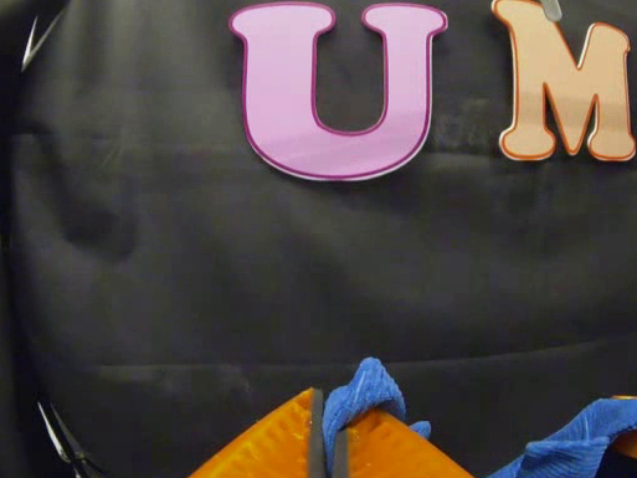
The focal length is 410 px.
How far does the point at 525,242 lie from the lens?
549 millimetres

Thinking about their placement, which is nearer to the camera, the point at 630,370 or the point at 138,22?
the point at 138,22

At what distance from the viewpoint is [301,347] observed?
0.54m

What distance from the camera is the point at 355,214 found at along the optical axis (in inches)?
20.64

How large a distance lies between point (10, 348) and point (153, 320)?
232 millimetres

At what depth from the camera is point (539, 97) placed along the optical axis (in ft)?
1.64

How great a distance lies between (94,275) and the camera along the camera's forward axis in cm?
48.4

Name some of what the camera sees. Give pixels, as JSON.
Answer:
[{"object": "blue garment", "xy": [574, 471]}]

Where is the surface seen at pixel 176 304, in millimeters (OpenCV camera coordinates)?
(-192, 104, 510)

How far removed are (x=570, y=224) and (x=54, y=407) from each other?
0.91 metres

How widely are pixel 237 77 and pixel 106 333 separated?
448mm

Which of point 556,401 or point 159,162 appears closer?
point 159,162

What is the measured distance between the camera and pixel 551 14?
8.93 inches

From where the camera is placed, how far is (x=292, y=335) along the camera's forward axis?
53.3cm

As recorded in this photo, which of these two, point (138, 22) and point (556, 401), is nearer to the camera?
point (138, 22)

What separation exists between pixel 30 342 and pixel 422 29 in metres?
0.78

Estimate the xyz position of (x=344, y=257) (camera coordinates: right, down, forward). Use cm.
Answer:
(3.5, 2.9, 53.0)

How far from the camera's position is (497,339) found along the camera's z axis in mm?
556
